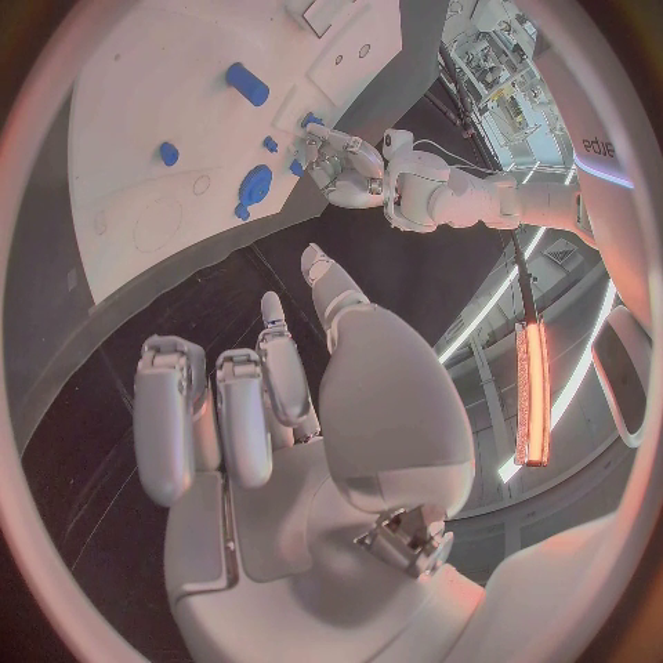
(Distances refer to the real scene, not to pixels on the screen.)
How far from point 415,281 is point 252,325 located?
0.966 meters

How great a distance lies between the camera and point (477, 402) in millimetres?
2022

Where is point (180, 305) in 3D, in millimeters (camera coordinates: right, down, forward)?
(-619, -84, 652)

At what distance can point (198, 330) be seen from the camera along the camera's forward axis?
0.687 m

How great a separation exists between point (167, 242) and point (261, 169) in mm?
159

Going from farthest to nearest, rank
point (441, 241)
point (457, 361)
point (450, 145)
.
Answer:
point (457, 361), point (441, 241), point (450, 145)

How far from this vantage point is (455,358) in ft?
8.082

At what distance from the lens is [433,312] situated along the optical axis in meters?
1.153

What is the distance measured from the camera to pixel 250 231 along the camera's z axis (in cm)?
38.4

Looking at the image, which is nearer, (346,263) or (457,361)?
(346,263)

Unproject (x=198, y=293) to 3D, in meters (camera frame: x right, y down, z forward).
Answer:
(-0.569, -0.133, 0.716)

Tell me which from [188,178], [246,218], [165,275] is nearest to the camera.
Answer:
[188,178]

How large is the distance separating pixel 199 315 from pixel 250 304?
256 mm

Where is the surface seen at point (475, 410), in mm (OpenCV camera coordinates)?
(2157, 923, 2056)

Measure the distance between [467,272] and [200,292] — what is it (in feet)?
5.316

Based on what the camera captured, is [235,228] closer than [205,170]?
No

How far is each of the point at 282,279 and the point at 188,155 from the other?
0.910m

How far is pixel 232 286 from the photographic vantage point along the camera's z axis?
2.748ft

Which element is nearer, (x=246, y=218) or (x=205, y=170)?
(x=205, y=170)

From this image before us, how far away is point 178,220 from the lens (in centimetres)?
17.4

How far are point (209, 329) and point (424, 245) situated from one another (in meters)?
1.215

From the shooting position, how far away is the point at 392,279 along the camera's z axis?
3.485ft

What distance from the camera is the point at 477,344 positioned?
205.0cm
